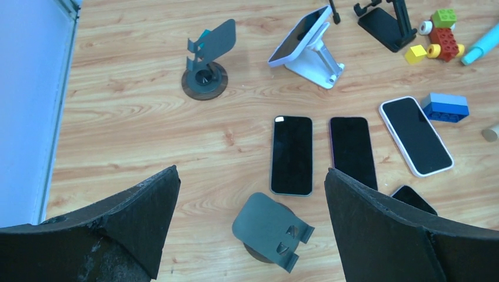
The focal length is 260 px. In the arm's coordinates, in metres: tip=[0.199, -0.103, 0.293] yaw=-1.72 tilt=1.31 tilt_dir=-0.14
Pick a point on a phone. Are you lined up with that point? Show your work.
Phone: at (292, 183)
Where the gripper would land if it went straight down: (256, 219)
Offset right in the image ≈ 0.058 m
Offset up in the image ≈ 0.068 m
Image right, in the arm's axes = (cos(yaw), sin(yaw)) = (cos(-1.72), sin(-1.72)) = (-0.149, -0.989)
Image up, in the arm's axes = (-sin(yaw), cos(yaw)) = (0.989, -0.149)
Move = offset right × image right + offset up × image up = 0.058 × (-0.149, -0.989) + 0.068 × (0.989, -0.149) = (0.059, -0.067) m
Goal = tip + move = (0.199, -0.103) + (0.059, -0.067) = (0.258, -0.170) m
Distance to move = √(0.059² + (-0.067)²) = 0.089 m
Lined up (within 0.02 m)? 0.089 ≥ 0.02, so no
